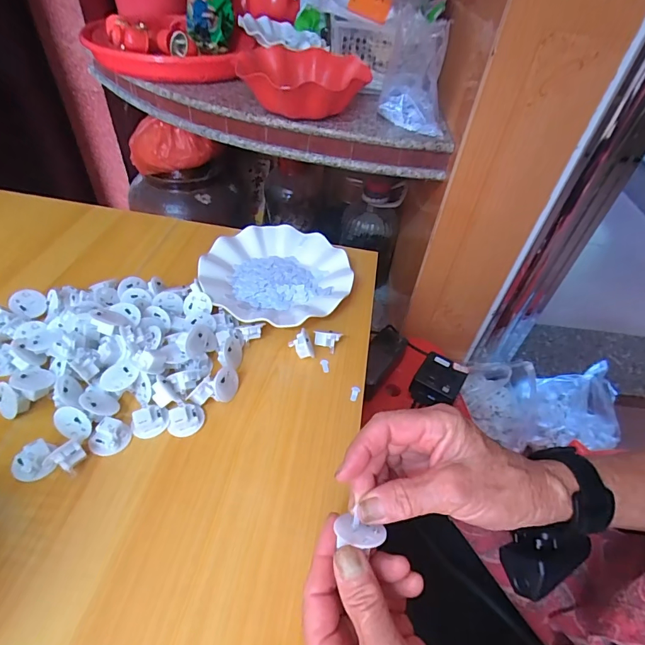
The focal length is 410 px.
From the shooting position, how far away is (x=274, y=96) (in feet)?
2.109

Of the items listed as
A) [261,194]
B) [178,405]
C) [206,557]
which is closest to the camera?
[206,557]

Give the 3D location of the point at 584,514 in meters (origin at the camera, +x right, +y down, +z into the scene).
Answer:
(0.169, 0.125, 0.262)

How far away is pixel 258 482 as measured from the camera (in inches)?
13.23

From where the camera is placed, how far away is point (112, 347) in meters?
0.384

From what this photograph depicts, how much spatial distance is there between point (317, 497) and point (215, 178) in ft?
3.074

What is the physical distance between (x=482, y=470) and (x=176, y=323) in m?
0.328

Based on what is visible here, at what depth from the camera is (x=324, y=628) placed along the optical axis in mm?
234

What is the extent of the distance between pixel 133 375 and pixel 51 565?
14.9 cm

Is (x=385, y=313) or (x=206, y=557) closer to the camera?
(x=206, y=557)

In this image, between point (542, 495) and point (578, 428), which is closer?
point (542, 495)

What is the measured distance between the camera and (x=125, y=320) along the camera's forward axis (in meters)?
0.408

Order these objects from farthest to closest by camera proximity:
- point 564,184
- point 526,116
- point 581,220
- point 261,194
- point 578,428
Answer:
1. point 261,194
2. point 578,428
3. point 581,220
4. point 564,184
5. point 526,116

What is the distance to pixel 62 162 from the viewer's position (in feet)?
3.620

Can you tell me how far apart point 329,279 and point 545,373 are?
0.838 metres

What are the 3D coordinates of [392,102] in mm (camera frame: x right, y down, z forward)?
(118, -373, 686)

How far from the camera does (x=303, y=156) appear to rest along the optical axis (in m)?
0.713

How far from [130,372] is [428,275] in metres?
0.587

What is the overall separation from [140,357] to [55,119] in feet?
3.273

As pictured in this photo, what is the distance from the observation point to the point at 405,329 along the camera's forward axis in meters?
0.892

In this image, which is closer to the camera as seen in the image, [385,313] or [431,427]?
[431,427]

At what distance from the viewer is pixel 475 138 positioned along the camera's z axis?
584mm

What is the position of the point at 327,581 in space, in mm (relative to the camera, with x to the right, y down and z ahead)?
(3, 159, 248)
